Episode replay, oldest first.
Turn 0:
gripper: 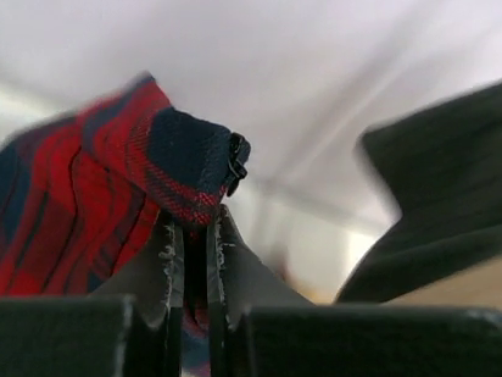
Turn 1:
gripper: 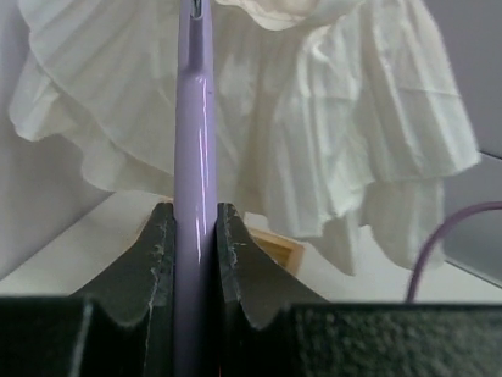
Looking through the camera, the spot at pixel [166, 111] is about 46.2 cm away.
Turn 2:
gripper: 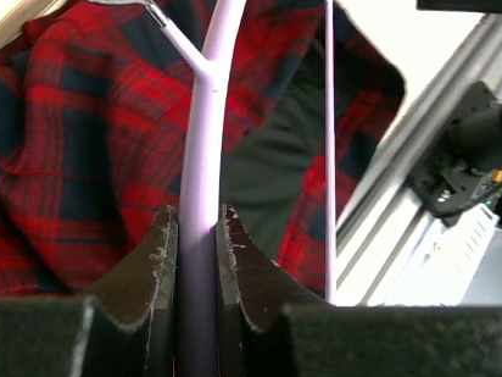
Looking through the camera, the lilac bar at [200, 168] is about 13.3 cm away.
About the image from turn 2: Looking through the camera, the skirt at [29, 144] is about 26.5 cm away.
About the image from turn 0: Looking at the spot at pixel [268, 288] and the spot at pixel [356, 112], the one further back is the spot at pixel [356, 112].
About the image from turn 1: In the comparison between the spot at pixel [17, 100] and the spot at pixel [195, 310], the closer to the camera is the spot at pixel [195, 310].
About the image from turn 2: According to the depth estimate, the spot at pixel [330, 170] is 41.1 cm from the camera.
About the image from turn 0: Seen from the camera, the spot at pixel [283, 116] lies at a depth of 52.3 cm.
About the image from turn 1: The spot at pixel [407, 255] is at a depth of 49.4 cm.
